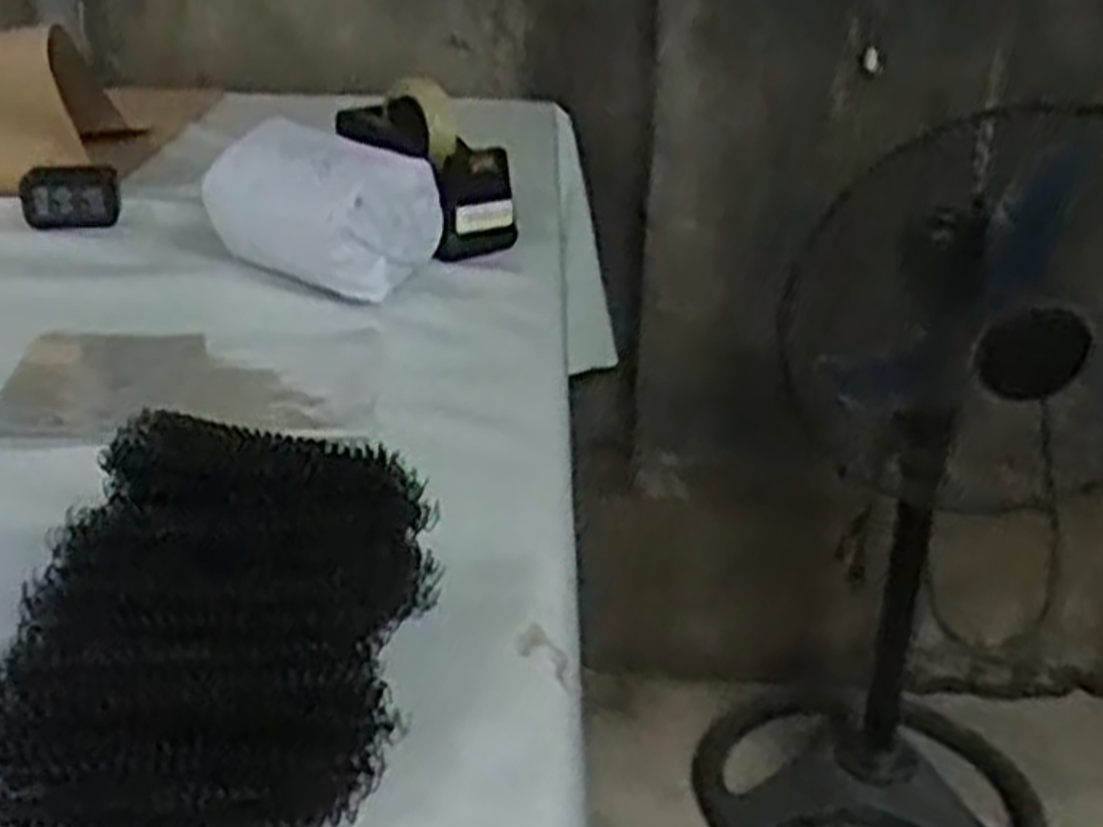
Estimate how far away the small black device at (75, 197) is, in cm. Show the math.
Opposite edges: (18, 198), (120, 194)
True span ≈ 9.5 cm
Span in the image = √((120 - 18)² + (198 - 194)²) = 102 px
Focal length ≈ 1270 px
Distance = focal length × true span / span in the image = 1270 × 9.5 / 102 = 118.3 cm
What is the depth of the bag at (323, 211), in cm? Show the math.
Opposite edges: (204, 173), (439, 244)
True span ≈ 20.6 cm
Span in the image = √((439 - 204)² + (244 - 173)²) = 245 px
Distance = focal length × true span / span in the image = 1270 × 20.6 / 245 = 106.8 cm
